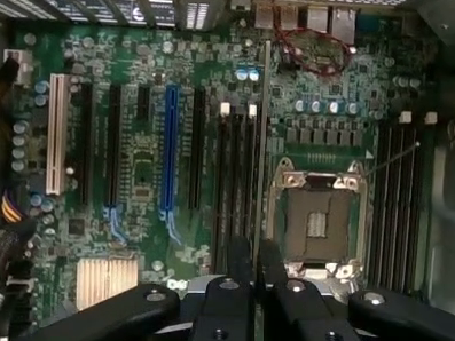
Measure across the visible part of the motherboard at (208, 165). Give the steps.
Actual span ≈ 27.8 cm
Edges: (9, 173), (375, 160)
Apparent span = sqrt((375 - 9)^2 + (173 - 160)^2) = 366 px
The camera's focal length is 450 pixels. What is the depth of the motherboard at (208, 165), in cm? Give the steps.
Depth = focal length * actual span / apparent span = 450 * 27.8 / 366 = 34.2 cm
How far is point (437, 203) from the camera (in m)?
0.354
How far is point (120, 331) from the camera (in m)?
0.090
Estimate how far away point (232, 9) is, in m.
0.336
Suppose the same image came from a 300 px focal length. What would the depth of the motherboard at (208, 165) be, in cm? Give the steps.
Depth = focal length * actual span / apparent span = 300 * 27.8 / 366 = 22.8 cm
